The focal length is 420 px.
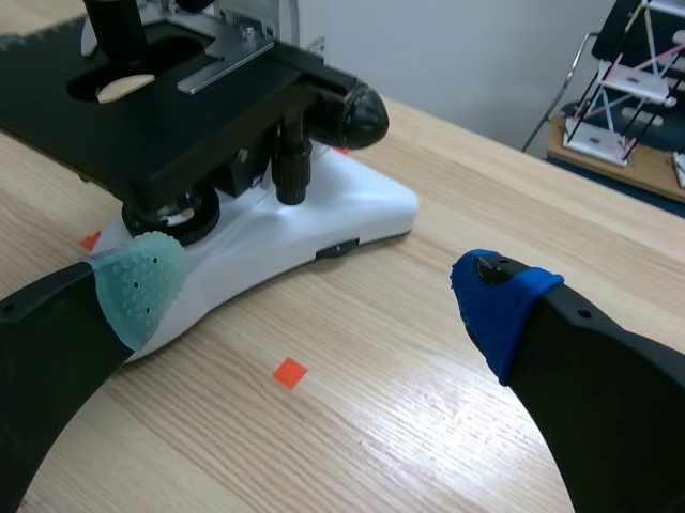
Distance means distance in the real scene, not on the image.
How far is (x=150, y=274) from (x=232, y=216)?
210mm

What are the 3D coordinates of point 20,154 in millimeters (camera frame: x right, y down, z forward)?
(-343, -105, 432)

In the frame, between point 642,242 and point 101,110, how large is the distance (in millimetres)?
507

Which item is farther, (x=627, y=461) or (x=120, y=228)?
(x=120, y=228)

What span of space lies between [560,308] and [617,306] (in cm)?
37.1

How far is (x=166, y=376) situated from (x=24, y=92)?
7.92 inches

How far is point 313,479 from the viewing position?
0.899 feet

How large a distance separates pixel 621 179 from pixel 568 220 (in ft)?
2.293

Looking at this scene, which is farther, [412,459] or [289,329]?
[289,329]

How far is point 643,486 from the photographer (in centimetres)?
6.7

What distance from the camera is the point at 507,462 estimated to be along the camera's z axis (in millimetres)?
293

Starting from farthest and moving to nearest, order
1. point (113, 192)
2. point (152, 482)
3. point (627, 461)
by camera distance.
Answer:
point (152, 482), point (113, 192), point (627, 461)

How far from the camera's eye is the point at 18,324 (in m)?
0.077

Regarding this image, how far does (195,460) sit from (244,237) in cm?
15.6

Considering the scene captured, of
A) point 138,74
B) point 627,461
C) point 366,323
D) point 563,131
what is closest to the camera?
point 627,461

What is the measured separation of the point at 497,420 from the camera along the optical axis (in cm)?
31.1

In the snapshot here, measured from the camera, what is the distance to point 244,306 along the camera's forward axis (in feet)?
1.144

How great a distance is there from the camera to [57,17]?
0.619 m

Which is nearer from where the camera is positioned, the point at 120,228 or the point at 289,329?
the point at 120,228

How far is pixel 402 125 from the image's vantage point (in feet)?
1.776

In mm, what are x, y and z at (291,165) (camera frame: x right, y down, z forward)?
(-41, -63, 296)

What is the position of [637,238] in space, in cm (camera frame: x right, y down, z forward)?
(31.4, -1.7, 45.1)

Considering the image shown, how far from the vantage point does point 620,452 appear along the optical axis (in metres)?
0.072
